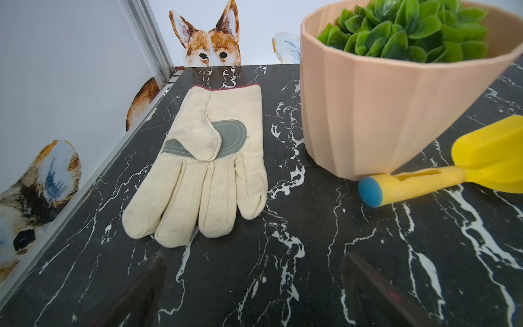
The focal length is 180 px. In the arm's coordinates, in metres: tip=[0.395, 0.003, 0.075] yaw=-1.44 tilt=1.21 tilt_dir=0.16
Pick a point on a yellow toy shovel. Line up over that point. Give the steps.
Yellow toy shovel: pixel (441, 178)
Where the gripper would land: (262, 288)
Gap right in the picture ≈ 0.166 m
Gap up in the picture ≈ 0.072 m
Picture right, in the arm's axes = (cos(yaw), sin(yaw)) = (cos(-1.44), sin(-1.44)) = (0.130, -0.991)
Picture up, in the arm's axes = (-sin(yaw), cos(yaw)) = (0.991, 0.130)
Move = gap right * picture right + gap up * picture up = 0.166 * (0.130, -0.991) + 0.072 * (0.991, 0.130) = (0.093, -0.155) m
Goal = tip + move = (0.395, 0.003) + (0.093, -0.155) = (0.488, -0.152) m
Distance to move = sqrt(0.093^2 + (-0.155)^2) = 0.181 m
Lined up before moving (within 0.02 m)? 0.181 >= 0.02, so no
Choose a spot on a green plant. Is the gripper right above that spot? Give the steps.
Green plant: pixel (403, 28)
Where the gripper would land: (262, 288)
Gap right in the picture ≈ 0.114 m
Gap up in the picture ≈ 0.129 m
Picture right, in the arm's axes = (cos(yaw), sin(yaw)) = (cos(-1.44), sin(-1.44)) = (0.130, -0.991)
Picture up, in the arm's axes = (-sin(yaw), cos(yaw)) = (0.991, 0.130)
Move = gap right * picture right + gap up * picture up = 0.114 * (0.130, -0.991) + 0.129 * (0.991, 0.130) = (0.143, -0.096) m
Goal = tip + move = (0.395, 0.003) + (0.143, -0.096) = (0.538, -0.093) m
Distance to move = sqrt(0.143^2 + (-0.096)^2) = 0.172 m
Lined up (within 0.02 m)? 0.172 >= 0.02, so no
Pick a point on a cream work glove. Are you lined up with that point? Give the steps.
Cream work glove: pixel (209, 158)
Where the gripper would land: (262, 288)
Gap right in the picture ≈ -0.058 m
Gap up in the picture ≈ 0.119 m
Picture right, in the arm's axes = (cos(yaw), sin(yaw)) = (cos(-1.44), sin(-1.44)) = (0.130, -0.991)
Picture up, in the arm's axes = (-sin(yaw), cos(yaw)) = (0.991, 0.130)
Move = gap right * picture right + gap up * picture up = -0.058 * (0.130, -0.991) + 0.119 * (0.991, 0.130) = (0.110, 0.073) m
Goal = tip + move = (0.395, 0.003) + (0.110, 0.073) = (0.505, 0.076) m
Distance to move = sqrt(0.110^2 + 0.073^2) = 0.132 m
Lined up (within 0.02 m)? 0.132 >= 0.02, so no
